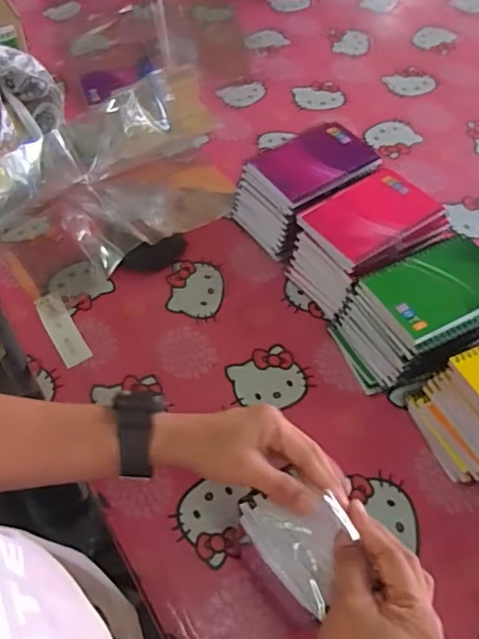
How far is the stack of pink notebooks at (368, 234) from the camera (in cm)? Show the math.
Opposite edges: (294, 284), (418, 188)
True size: about 17.9 cm
Apparent size = sqrt((418 - 294)^2 + (284 - 188)^2) = 157 px
Focal length: about 520 px
Depth = focal length * true size / apparent size = 520 * 17.9 / 157 = 59.3 cm
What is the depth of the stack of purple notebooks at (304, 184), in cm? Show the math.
Opposite edges: (245, 230), (348, 129)
True size: about 17.9 cm
Apparent size = sqrt((348 - 245)^2 + (230 - 129)^2) = 144 px
Depth = focal length * true size / apparent size = 520 * 17.9 / 144 = 64.6 cm
